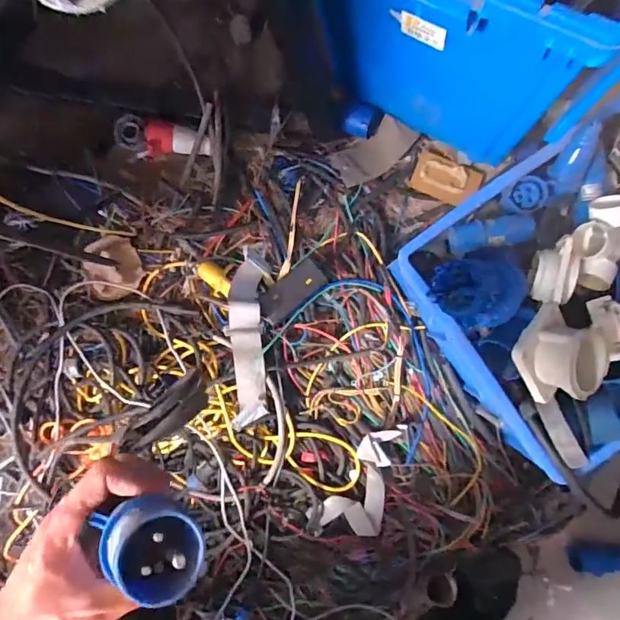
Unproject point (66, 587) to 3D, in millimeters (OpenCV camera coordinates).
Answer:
(-138, 158, 264)

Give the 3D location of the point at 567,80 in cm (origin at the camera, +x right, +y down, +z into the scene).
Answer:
(29.1, -25.9, 52.3)

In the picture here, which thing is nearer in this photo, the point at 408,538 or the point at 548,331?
the point at 548,331

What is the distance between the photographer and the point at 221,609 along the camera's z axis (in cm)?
86.1

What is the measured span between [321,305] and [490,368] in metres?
0.32

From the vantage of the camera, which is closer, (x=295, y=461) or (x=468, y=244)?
(x=468, y=244)

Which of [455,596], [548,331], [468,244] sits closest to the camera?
[548,331]

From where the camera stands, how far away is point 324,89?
2.627ft

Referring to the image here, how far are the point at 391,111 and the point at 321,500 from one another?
0.69 m

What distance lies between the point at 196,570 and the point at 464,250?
1.866ft

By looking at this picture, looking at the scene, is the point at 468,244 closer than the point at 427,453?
Yes

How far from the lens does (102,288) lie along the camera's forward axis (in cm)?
84.4

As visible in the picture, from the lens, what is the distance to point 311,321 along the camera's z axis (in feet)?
2.76

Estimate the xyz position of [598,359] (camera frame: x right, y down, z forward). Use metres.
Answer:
(0.377, 0.064, 0.606)

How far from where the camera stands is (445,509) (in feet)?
2.81

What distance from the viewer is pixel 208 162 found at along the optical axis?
0.87 m

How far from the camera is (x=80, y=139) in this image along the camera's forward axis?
920 millimetres

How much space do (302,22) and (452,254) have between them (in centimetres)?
45.1

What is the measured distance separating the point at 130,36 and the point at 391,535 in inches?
40.79

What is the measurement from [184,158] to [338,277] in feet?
1.20

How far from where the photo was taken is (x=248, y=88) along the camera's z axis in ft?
2.68

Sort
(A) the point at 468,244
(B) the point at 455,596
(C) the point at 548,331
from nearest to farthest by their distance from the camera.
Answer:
(C) the point at 548,331 < (A) the point at 468,244 < (B) the point at 455,596

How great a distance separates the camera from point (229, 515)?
2.798 ft
